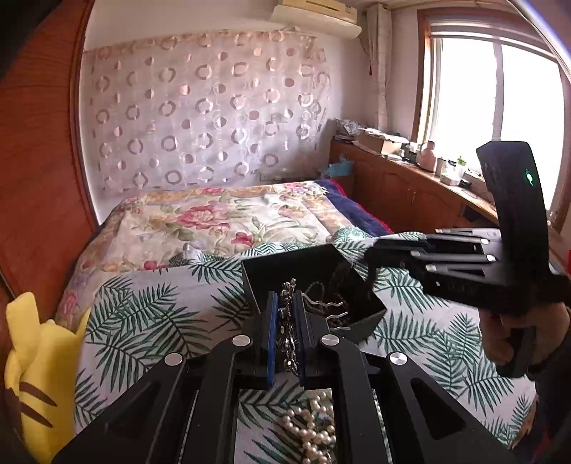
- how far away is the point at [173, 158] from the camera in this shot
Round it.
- 168 centimetres
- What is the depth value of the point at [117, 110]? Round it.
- 121 centimetres
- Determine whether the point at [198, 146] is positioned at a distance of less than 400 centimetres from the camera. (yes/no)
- yes
